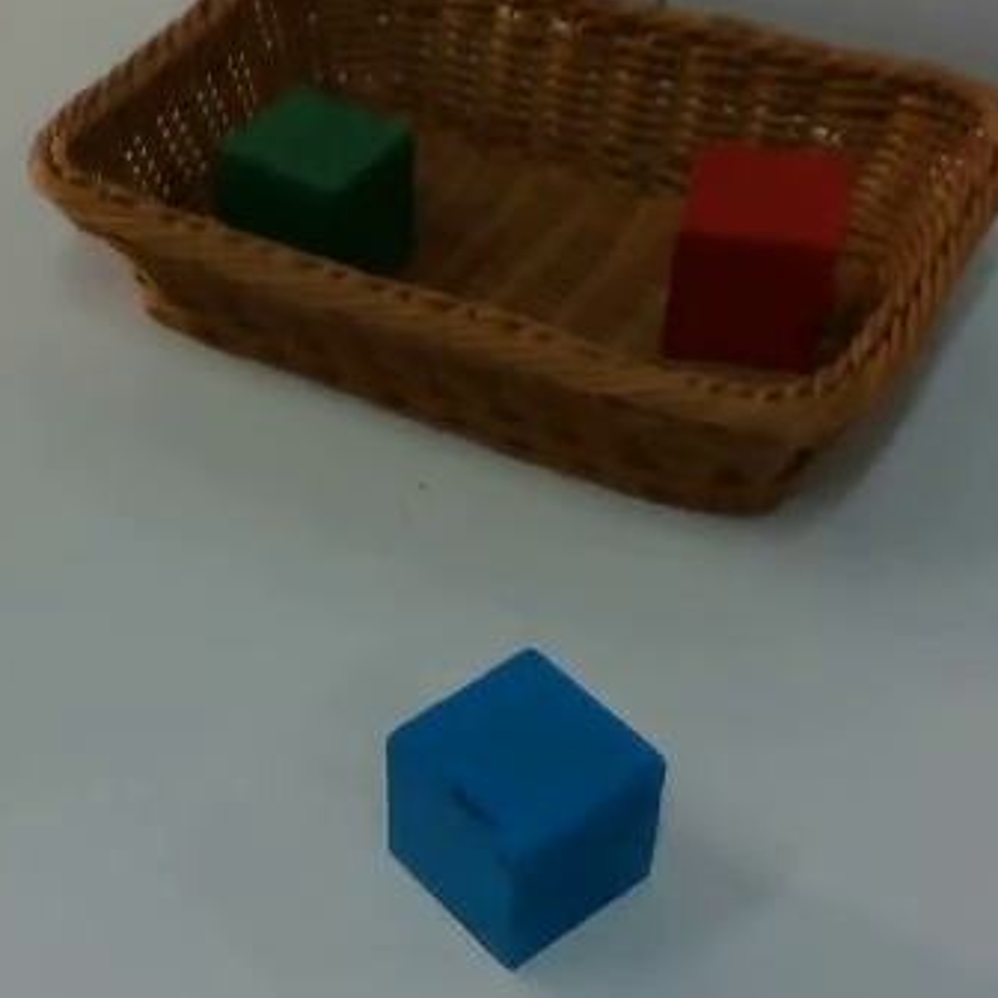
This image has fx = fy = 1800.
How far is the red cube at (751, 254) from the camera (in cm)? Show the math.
True span: about 4.7 cm
Edge pixels: (679, 241), (834, 269)
Span in the image = sqrt((834 - 679)^2 + (269 - 241)^2) = 158 px
Distance = focal length * true span / span in the image = 1800 * 4.7 / 158 = 53.5 cm
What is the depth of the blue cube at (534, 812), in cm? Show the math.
True span: about 6.8 cm
Edge pixels: (432, 710), (617, 894)
Span in the image = sqrt((617 - 432)^2 + (894 - 710)^2) = 261 px
Distance = focal length * true span / span in the image = 1800 * 6.8 / 261 = 46.9 cm
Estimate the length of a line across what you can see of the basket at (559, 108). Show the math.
True span: about 29.3 cm
Edge pixels: (73, 104), (934, 319)
Span in the image = sqrt((934 - 73)^2 + (319 - 104)^2) = 887 px
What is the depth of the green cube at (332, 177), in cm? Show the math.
True span: about 6.5 cm
Edge pixels: (227, 142), (410, 203)
Span in the image = sqrt((410 - 227)^2 + (203 - 142)^2) = 193 px
Distance = focal length * true span / span in the image = 1800 * 6.5 / 193 = 60.6 cm
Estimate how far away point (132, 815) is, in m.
0.496
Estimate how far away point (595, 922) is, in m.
0.466
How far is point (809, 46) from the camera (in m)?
0.617
